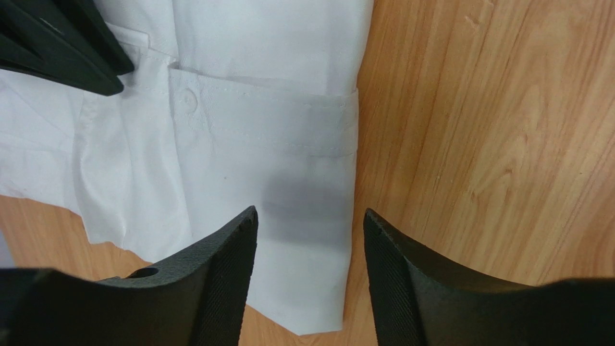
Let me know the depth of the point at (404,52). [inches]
5.3 inches
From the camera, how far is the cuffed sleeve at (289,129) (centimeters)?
14.7 centimeters
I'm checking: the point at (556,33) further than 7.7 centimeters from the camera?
yes
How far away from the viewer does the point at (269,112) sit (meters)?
0.146 meters
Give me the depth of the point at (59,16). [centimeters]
15.1 centimeters
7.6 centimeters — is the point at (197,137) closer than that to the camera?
no
